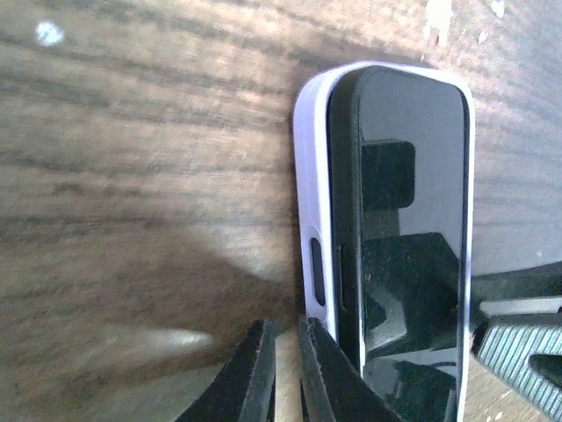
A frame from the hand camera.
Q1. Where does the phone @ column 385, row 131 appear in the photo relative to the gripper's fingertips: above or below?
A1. above

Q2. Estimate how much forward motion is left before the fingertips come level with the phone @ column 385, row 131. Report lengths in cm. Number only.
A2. 2.0

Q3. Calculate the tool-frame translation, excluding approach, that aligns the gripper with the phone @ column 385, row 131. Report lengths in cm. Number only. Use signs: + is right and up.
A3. (2.6, 5.3)

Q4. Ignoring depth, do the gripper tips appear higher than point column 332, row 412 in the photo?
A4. yes

